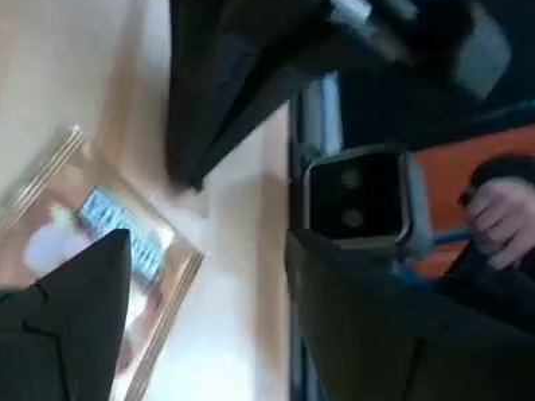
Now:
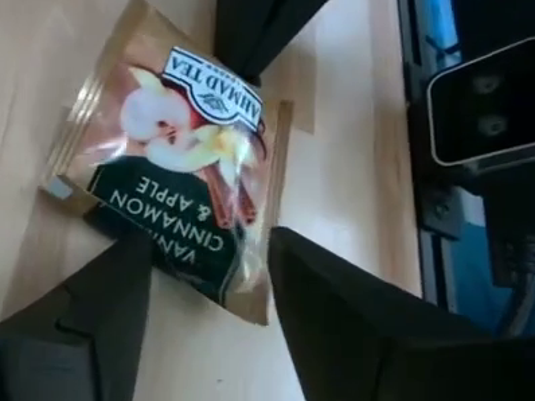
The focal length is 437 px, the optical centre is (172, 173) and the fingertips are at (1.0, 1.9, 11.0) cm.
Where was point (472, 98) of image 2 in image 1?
[339, 192]
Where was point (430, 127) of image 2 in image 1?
[306, 209]
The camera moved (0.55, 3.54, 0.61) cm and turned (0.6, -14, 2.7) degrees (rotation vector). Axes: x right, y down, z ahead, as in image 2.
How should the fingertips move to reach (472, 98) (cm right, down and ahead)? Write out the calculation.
Same point in image 1: (339, 192)
Lens distortion: small
Without the rotation = (339, 192) rotated by (-0.6, 14, -2.7) degrees = (478, 188)
Disparity in y = 188 - 98 = 90 px
Pixels from centre = 188 - 173 = 15 px
Depth = (focal length * move down - pixels from centre * move ahead) / disparity = (437 * 3.54 - 15 * 0.61) / 90 = (1546.98 - 9.15) / 90 = 1537.83 / 90 = 17.1 cm
Right of the camera ~ 11.9 cm
Down from the camera ~ -3.0 cm
Offset = (right, down, depth) - fingertips = (11.9, -3.0, 17.1) - (1.0, 1.9, 11.0) = (10.9, -4.9, 6.1) cm
Would the fingertips close on that exact spot? no
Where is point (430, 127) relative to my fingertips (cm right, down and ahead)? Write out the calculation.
Same point in image 1: (306, 209)
Lens distortion: small
Without the rotation = (306, 209) rotated by (-0.6, 14, -2.7) degrees = (437, 208)
Disparity in y = 208 - 127 = 81 px
Pixels from centre = 208 - 173 = 35 px
Depth = (focal length * move down - pixels from centre * move ahead) / disparity = (437 * 3.54 - 35 * 0.61) / 81 = (1546.98 - 21.35) / 81 = 1525.63 / 81 = 18.8 cm
Right of the camera = (x - centre x) * depth / focal length = (430 - 172) * 18.8 / 437 = 11.1 cm
Down from the camera = (y - centre y) * depth / focal length = (127 - 173) * 18.8 / 437 = -2.0 cm
Offset = (right, down, depth) - fingertips = (11.1, -2.0, 18.8) - (1.0, 1.9, 11.0) = (10.1, -3.9, 7.8) cm
Would the fingertips close on that exact spot? no
